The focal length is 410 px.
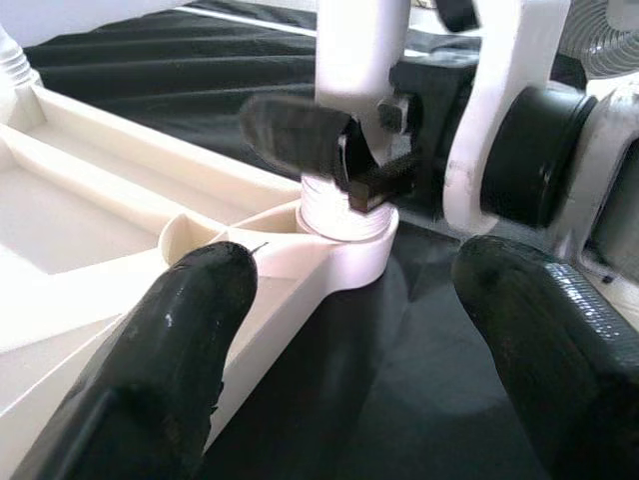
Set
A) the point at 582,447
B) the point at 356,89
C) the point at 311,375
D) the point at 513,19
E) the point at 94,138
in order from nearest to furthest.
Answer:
1. the point at 582,447
2. the point at 513,19
3. the point at 356,89
4. the point at 311,375
5. the point at 94,138

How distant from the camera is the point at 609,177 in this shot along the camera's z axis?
0.325ft

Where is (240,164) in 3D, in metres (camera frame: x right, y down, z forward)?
(-0.050, -0.047, 0.243)

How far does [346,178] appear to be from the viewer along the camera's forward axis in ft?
0.431

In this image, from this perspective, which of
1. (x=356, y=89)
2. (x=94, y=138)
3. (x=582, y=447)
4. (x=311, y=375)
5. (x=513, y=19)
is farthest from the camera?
(x=94, y=138)

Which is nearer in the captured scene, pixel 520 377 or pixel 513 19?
pixel 520 377

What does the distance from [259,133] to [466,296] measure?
3.89 inches

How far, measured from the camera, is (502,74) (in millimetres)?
104

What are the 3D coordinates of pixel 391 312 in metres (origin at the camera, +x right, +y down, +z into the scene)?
(0.036, 0.037, 0.215)

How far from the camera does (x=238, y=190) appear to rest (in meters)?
0.247

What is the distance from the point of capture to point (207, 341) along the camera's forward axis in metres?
0.070

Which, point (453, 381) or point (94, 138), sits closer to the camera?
point (453, 381)

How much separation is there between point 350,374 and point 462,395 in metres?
0.050

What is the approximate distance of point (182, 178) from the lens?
0.272 metres

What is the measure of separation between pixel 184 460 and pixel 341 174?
0.093m

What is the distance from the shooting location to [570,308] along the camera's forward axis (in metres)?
0.065

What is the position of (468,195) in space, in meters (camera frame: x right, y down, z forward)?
(0.042, -0.014, 0.117)

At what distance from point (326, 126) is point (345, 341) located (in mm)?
112

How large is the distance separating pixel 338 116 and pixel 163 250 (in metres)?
0.103

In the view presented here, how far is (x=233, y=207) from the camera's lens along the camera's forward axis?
0.838 ft

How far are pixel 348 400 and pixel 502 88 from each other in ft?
0.444

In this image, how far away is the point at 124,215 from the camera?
0.788 feet
